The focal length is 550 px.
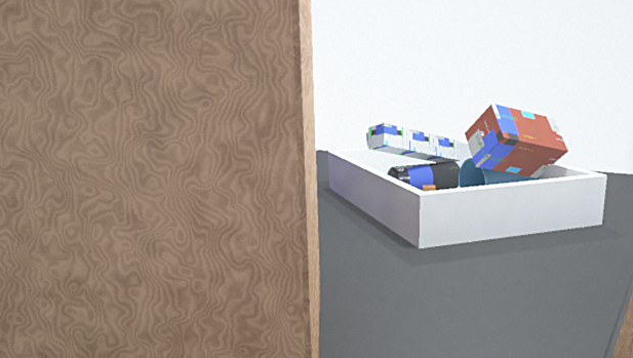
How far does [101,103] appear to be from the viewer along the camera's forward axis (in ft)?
0.928

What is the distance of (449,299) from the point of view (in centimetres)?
58.1

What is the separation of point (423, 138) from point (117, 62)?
77.6 cm

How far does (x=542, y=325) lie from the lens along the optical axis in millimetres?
517

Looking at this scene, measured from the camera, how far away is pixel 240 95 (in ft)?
0.922

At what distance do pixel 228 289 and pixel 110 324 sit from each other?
72mm

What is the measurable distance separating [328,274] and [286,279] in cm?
36.3

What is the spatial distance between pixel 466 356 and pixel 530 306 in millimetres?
131

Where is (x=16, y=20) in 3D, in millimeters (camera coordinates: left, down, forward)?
(149, -79, 275)

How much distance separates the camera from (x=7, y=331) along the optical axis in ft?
1.020

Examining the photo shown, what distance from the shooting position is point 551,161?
87.1 centimetres

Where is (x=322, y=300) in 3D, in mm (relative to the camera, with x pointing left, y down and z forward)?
(-7, 131, 587)

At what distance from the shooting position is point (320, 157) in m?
1.470

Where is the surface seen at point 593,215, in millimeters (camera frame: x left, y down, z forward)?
(-410, 55, 814)

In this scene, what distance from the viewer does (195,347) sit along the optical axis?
311mm

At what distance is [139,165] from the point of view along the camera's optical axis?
28.9cm
